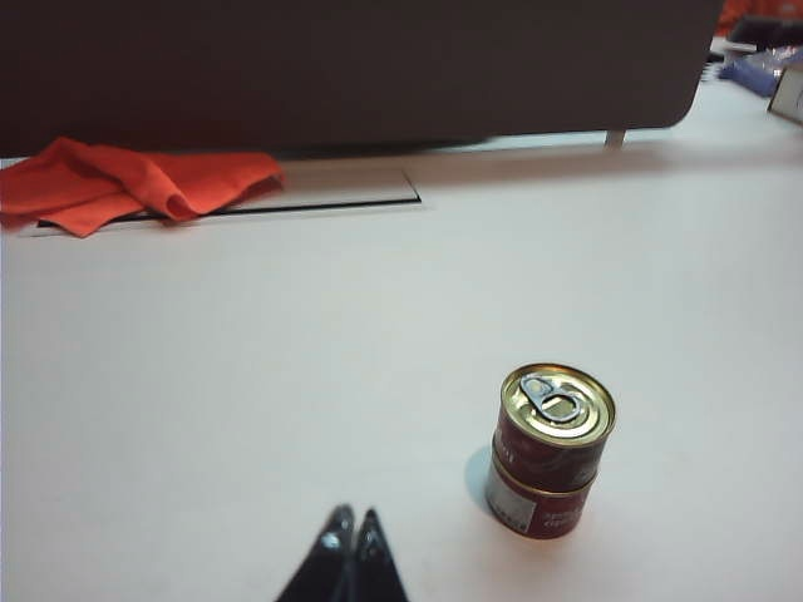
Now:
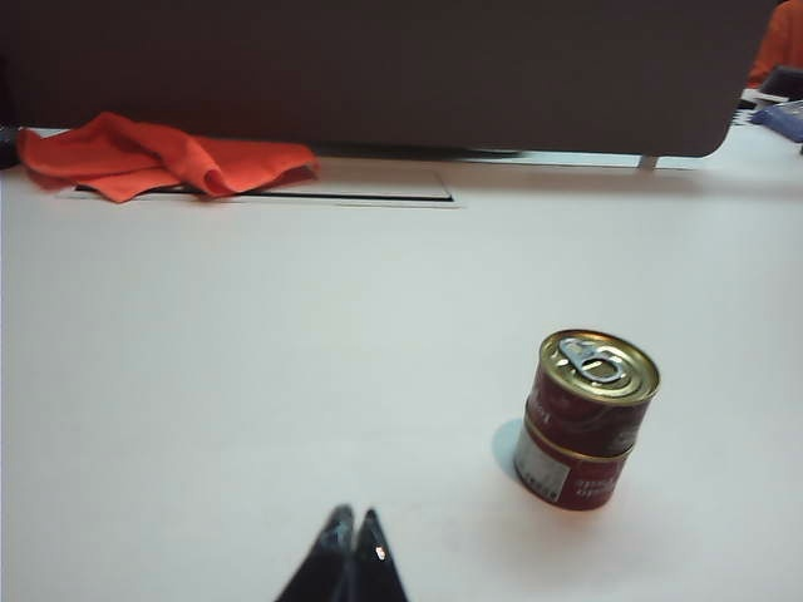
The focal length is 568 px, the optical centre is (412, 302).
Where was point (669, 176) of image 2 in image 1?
[638, 150]
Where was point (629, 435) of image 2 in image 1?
[589, 470]
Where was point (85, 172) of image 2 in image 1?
[46, 205]
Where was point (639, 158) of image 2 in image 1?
[606, 134]
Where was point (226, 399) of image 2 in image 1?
[202, 451]
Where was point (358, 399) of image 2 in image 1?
[332, 437]
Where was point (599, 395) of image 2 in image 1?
[557, 438]
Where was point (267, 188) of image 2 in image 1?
[233, 205]
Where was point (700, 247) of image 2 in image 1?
[668, 231]
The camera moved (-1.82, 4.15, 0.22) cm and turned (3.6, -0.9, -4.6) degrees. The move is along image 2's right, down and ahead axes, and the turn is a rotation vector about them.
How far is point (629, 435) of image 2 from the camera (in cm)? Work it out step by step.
Same point in image 1: (589, 470)
Lens distortion: small
Without the rotation = (589, 470) rotated by (-3.6, 0.9, 4.6) degrees = (587, 525)
Parallax in y = 525 - 435 = 90 px
Pixels from centre = 525 - 302 = 223 px
Depth = (focal length * move down - pixels from centre * move ahead) / parallax = (568 * 4.15 - 223 * 0.22) / 90 = (2357.2 - 49.06) / 90 = 2308.14 / 90 = 25.6 cm
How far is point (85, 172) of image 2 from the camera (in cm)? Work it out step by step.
Same point in image 1: (46, 205)
Lens distortion: small
Without the rotation = (46, 205) rotated by (-3.6, 0.9, 4.6) degrees = (69, 214)
Parallax in y = 214 - 172 = 42 px
Pixels from centre = 214 - 302 = -88 px
Depth = (focal length * move down - pixels from centre * move ahead) / parallax = (568 * 4.15 - (-88) * 0.22) / 42 = (2357.2 - (-19.36)) / 42 = 2376.56 / 42 = 56.6 cm
